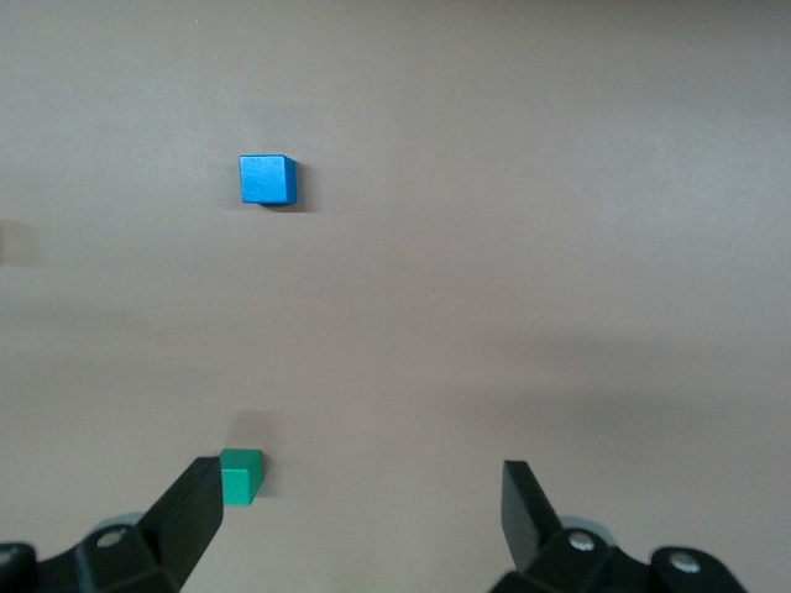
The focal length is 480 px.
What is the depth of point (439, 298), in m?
0.573
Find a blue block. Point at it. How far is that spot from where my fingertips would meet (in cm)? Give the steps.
Where the fingertips would meet: pixel (367, 472), depth ≈ 16.4 cm
Blue block: pixel (267, 176), depth ≈ 50.4 cm
Forward = object depth - fingertip depth = 50.4 - 16.4 = 34.0 cm
Right of the fingertips ≈ -12.8 cm
Down from the fingertips ≈ -18.9 cm
Total distance = √(forward² + right² + down²) = √(34.0² + (-12.8)² + (-18.9)²) = 41.0 cm
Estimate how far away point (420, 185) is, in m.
0.550
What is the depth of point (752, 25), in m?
0.515
